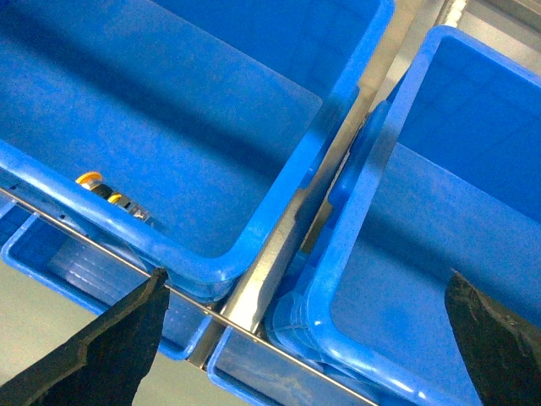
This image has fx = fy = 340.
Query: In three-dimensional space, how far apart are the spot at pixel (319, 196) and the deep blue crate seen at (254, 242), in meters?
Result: around 0.196 meters
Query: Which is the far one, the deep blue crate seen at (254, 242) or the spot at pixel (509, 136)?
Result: the spot at pixel (509, 136)
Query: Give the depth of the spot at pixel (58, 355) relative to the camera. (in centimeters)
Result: around 6.7 centimeters
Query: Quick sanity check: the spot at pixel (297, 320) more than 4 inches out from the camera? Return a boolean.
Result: true
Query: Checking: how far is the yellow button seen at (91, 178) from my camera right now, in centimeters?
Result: around 34.5 centimeters
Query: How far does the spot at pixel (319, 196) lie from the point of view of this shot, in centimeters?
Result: around 38.0 centimeters
